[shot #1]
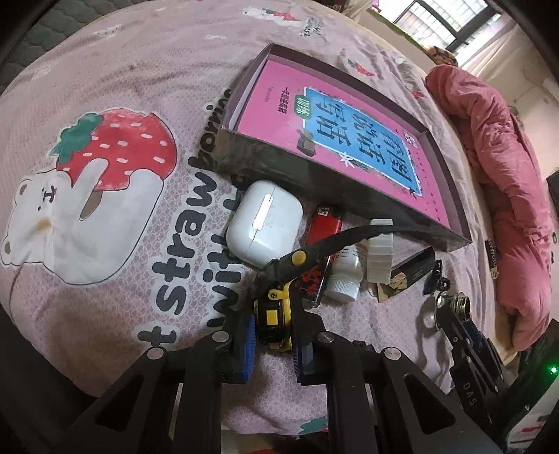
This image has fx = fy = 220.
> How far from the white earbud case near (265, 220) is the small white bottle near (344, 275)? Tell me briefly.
approx 6.6 cm
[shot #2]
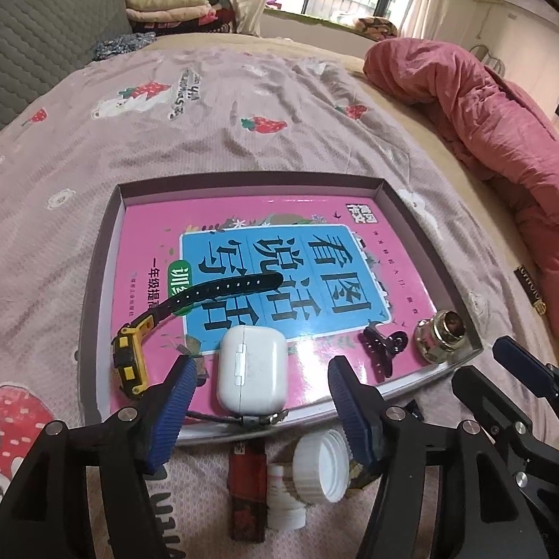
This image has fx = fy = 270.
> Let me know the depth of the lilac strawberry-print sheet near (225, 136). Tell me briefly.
Around 32.5 cm.
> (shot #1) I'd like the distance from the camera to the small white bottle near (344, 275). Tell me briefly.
I'd estimate 14.3 cm.
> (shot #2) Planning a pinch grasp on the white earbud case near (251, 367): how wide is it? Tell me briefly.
4.3 cm wide.
